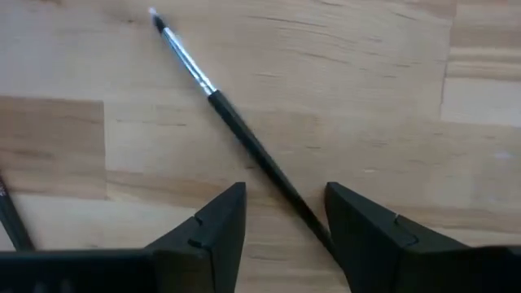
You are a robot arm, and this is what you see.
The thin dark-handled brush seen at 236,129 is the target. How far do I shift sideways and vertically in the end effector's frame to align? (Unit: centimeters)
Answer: left by 2.2; up by 2.5
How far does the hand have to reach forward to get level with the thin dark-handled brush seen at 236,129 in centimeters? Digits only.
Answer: 0.7
